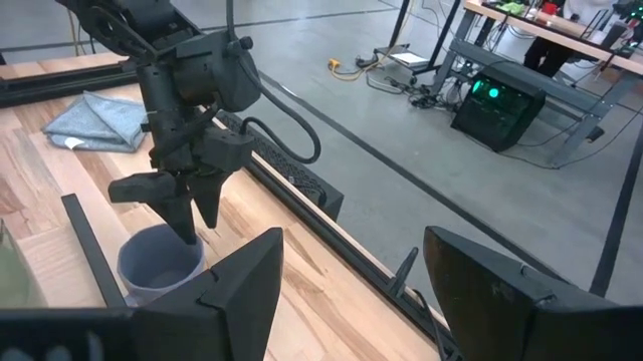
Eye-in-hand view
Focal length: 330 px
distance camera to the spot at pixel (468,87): 2.75 m
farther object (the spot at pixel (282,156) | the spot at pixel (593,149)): the spot at pixel (593,149)
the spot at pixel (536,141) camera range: 2.66 m
